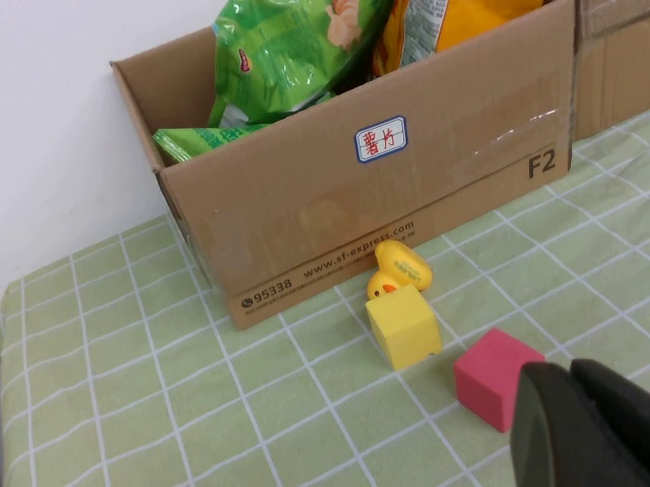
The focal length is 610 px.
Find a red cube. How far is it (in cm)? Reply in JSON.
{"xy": [497, 376], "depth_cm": 35.7}
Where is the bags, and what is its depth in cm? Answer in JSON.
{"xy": [285, 52], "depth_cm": 50.0}
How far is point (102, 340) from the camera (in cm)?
50.8
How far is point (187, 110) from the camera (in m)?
0.584
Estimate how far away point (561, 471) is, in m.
0.076
